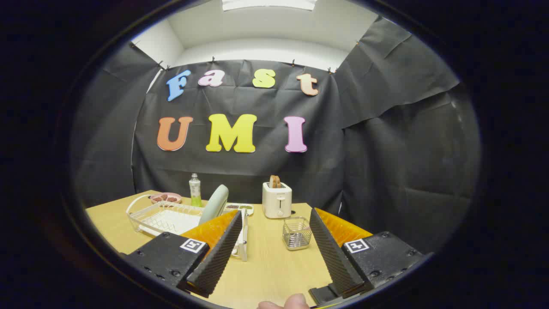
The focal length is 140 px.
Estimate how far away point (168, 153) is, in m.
0.744
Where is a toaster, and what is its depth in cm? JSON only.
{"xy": [276, 199], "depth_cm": 58.9}
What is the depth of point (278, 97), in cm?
93.9
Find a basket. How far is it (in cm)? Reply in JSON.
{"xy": [296, 233], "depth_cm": 33.3}
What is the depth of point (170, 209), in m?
0.452
